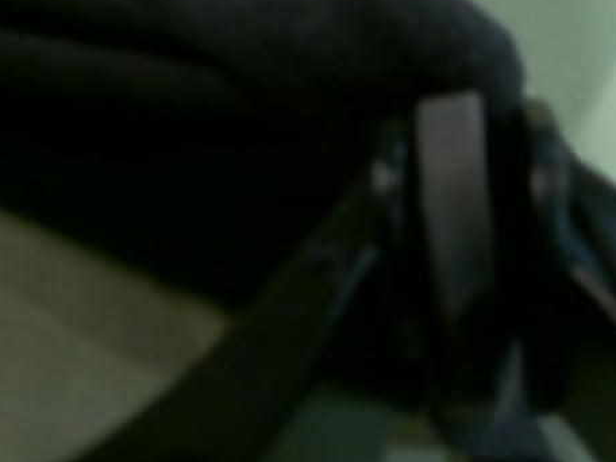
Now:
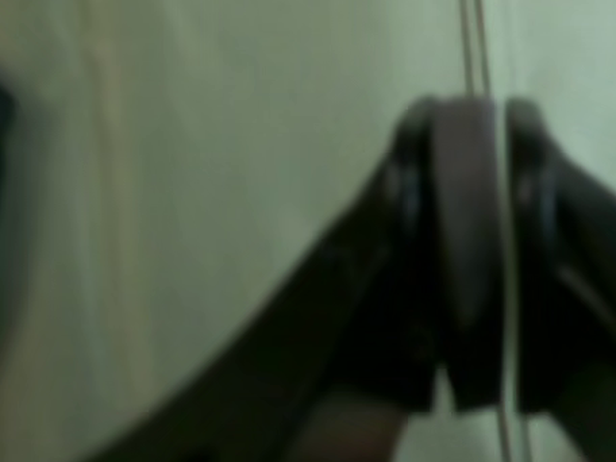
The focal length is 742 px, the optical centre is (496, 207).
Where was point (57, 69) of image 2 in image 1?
hidden
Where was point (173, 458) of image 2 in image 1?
on the gripper
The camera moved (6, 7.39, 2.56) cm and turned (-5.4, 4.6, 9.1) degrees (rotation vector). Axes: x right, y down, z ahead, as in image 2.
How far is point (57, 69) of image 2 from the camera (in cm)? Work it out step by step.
Match in image 1: hidden, so can't triangulate
Estimated depth ≈ 23.6 cm
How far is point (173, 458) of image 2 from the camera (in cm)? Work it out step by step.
Match in image 1: it moves with the camera, so can't triangulate
Estimated depth ≈ 5.9 cm
